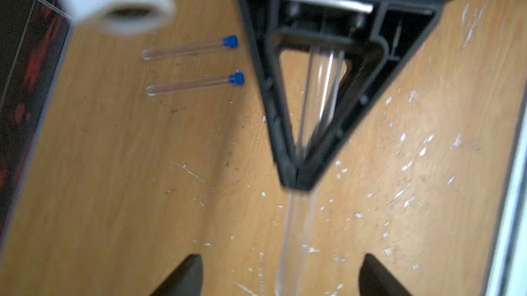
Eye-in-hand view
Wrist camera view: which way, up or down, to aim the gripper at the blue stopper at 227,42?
up
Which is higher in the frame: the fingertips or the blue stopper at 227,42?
the blue stopper at 227,42
